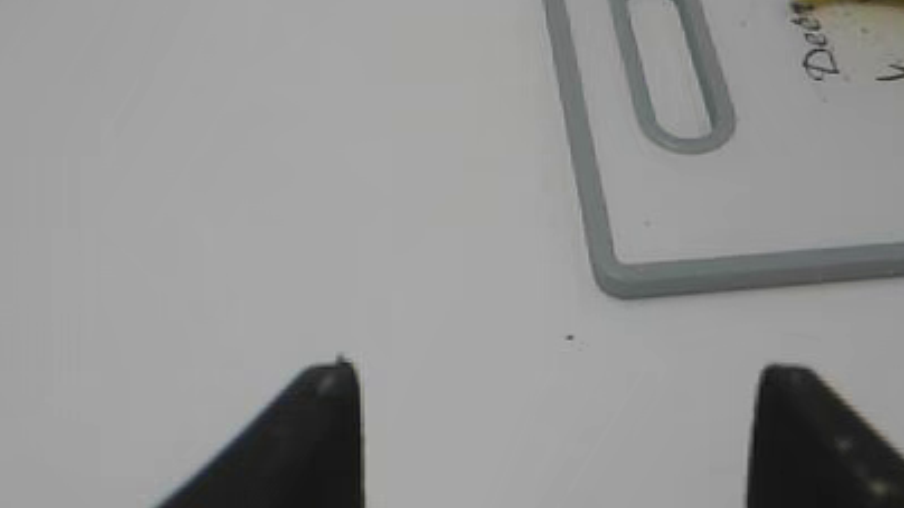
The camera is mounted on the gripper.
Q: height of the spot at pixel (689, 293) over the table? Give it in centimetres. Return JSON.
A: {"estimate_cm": 0.0}
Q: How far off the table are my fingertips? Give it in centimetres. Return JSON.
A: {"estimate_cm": 22.4}
